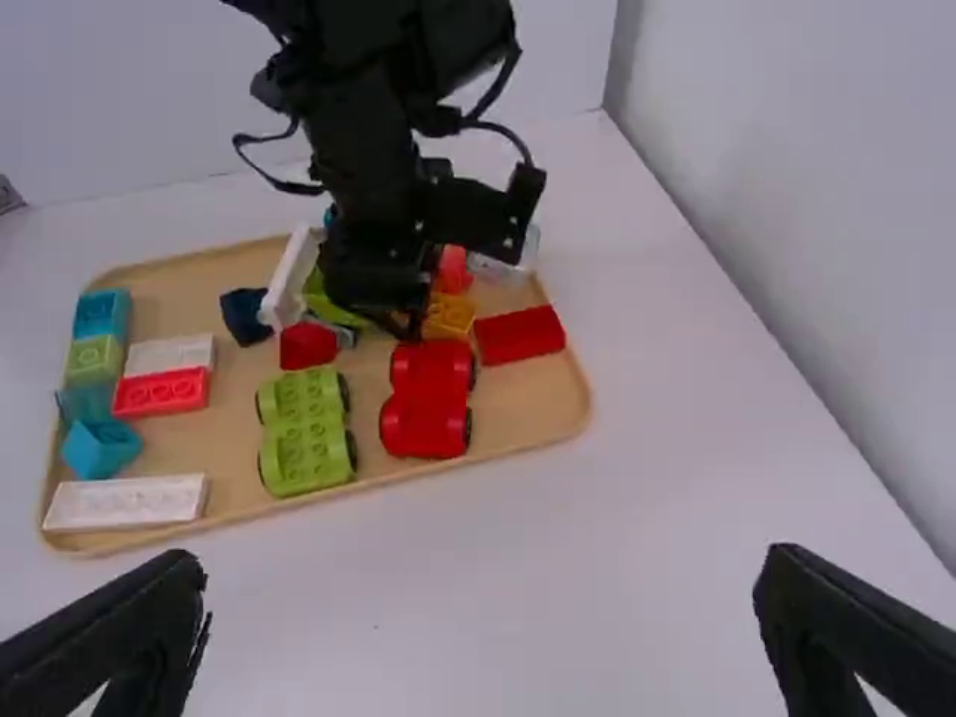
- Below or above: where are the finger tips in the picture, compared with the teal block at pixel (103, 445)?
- In the picture, the finger tips are below the teal block at pixel (103, 445).
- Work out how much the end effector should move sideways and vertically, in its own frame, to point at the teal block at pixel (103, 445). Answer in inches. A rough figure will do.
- Left 10 inches, down 6 inches.
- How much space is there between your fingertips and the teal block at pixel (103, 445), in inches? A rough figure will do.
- 15 inches.
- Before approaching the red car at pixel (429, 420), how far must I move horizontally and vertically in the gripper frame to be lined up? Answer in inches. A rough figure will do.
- Left 1 inch, down 5 inches.
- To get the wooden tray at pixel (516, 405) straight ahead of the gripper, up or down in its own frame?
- Down.
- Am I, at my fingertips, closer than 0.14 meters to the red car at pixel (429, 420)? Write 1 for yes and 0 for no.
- 0
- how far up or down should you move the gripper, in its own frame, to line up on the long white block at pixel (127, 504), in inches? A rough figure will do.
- Down 7 inches.
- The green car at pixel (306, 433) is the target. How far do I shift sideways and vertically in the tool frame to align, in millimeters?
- Left 120 millimeters, down 143 millimeters.
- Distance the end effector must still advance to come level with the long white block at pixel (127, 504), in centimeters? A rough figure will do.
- 23 centimeters.
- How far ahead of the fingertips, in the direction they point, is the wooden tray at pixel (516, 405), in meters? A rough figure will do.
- 0.31 meters.
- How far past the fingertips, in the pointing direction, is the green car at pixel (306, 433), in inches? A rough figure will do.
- 11 inches.
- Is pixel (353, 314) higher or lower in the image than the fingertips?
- In the image, pixel (353, 314) appears higher than the fingertips.
